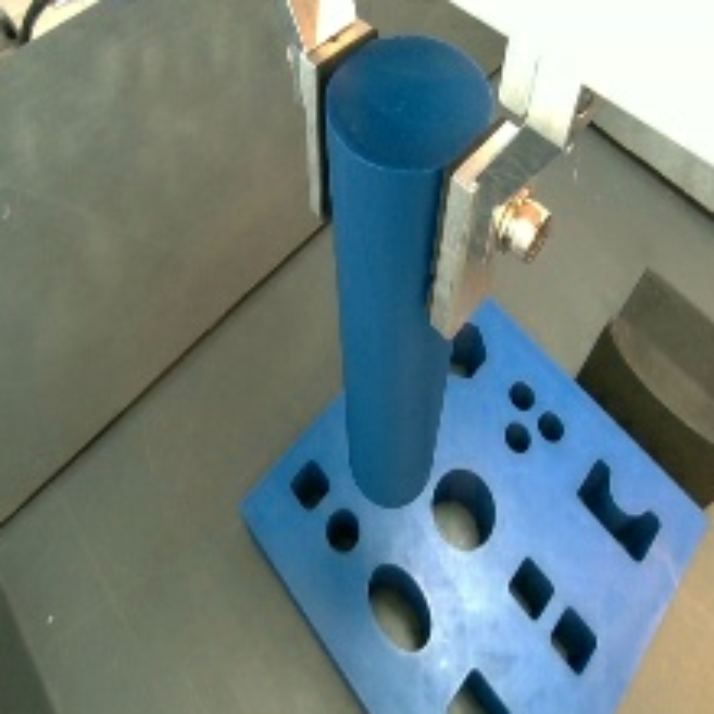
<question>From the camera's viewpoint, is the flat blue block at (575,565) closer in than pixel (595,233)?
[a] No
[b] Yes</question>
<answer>[b] Yes</answer>
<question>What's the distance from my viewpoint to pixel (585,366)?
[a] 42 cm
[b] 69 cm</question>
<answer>[a] 42 cm</answer>
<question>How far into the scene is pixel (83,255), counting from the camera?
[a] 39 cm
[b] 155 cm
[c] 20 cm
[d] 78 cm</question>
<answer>[a] 39 cm</answer>
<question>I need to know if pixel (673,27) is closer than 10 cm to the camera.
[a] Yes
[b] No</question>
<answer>[a] Yes</answer>
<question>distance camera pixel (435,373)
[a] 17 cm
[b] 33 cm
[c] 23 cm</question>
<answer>[a] 17 cm</answer>
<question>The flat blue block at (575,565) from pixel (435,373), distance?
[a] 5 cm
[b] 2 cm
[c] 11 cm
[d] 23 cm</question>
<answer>[d] 23 cm</answer>
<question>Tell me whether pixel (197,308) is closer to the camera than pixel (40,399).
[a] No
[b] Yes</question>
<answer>[a] No</answer>
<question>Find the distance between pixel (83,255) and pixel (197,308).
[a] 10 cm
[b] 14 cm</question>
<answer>[a] 10 cm</answer>
